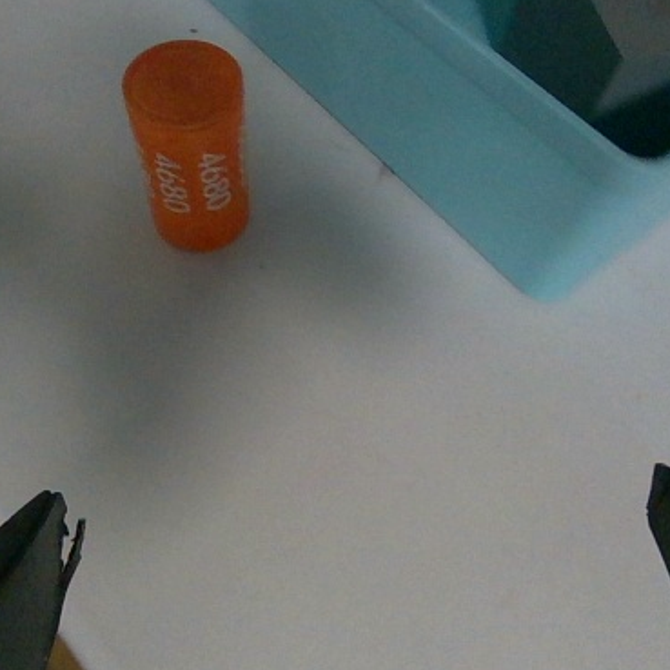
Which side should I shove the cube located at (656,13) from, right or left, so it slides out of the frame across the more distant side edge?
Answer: right
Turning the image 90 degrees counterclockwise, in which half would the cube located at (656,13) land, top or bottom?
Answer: top
